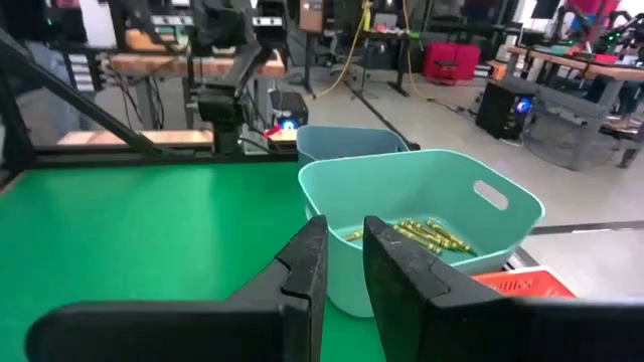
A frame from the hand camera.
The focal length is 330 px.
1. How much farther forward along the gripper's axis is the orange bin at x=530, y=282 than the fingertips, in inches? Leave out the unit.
8.5
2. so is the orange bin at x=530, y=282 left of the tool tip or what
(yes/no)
no
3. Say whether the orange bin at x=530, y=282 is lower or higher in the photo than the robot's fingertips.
lower
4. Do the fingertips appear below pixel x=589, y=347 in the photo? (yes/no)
no
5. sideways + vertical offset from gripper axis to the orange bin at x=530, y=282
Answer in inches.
right 9.2 and down 7.4
